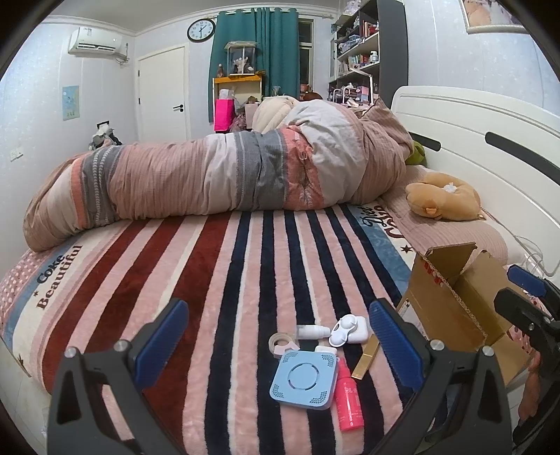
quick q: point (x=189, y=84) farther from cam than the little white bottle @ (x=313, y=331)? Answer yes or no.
Yes.
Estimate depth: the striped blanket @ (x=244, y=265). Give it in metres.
0.477 metres.
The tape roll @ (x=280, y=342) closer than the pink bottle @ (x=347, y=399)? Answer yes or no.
No.
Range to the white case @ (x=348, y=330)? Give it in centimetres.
31.2 centimetres.
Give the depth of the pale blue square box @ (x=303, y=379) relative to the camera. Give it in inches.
9.0 inches.
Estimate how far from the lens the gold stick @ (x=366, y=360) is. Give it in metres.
0.267 metres.
